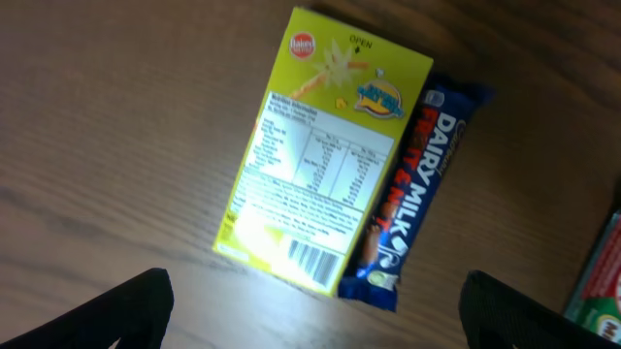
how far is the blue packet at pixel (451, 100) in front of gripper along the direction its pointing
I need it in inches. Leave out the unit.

4.1

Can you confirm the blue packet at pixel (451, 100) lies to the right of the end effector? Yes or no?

yes

